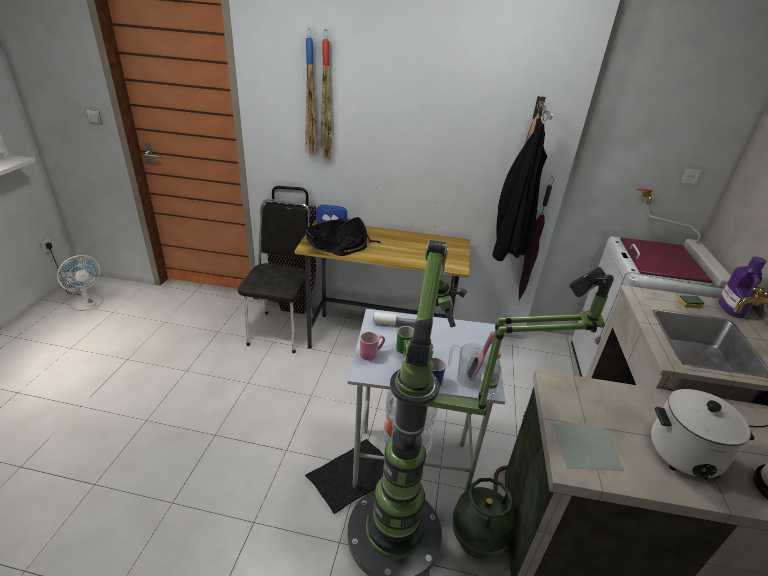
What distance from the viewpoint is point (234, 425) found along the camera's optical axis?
2.56 m

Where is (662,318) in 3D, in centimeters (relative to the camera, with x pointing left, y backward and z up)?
(-137.0, -230.2, -15.0)

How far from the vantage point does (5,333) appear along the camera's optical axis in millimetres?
3060

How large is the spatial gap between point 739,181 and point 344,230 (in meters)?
2.24

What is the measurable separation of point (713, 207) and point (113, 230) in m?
4.00

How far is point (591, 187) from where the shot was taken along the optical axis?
111.93 inches

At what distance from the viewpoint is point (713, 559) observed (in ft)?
5.36

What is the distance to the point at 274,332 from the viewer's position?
324.4 centimetres

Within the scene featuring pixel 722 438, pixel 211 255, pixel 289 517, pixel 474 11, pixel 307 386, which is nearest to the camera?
pixel 722 438

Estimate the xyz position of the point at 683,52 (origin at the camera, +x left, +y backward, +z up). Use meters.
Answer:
(-1.540, -2.407, 1.211)

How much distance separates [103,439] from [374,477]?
55.91 inches

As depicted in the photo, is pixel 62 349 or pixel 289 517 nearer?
pixel 289 517

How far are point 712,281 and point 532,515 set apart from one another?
1647mm

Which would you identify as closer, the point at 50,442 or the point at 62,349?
the point at 50,442

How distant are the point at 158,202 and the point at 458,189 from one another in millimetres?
2131

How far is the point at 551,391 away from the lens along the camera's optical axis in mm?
1915

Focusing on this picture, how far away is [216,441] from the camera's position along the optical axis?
246.3 cm

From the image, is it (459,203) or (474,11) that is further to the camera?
(459,203)

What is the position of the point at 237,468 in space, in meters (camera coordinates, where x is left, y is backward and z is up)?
(0.731, -2.337, -0.901)

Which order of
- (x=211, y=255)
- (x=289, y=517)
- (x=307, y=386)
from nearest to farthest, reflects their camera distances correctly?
(x=289, y=517) < (x=307, y=386) < (x=211, y=255)

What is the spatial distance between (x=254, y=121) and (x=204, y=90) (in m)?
0.39

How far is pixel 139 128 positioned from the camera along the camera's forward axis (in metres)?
3.08

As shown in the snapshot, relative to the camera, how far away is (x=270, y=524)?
211.0 cm
